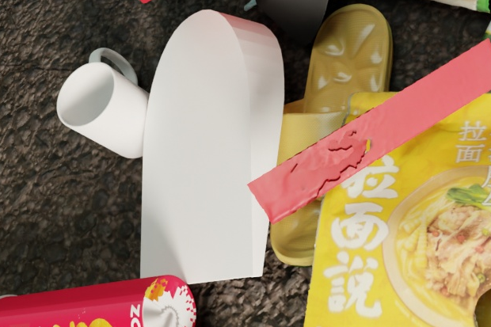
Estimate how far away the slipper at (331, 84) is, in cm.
66.8
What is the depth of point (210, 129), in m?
0.67
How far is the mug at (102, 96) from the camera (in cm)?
77.8
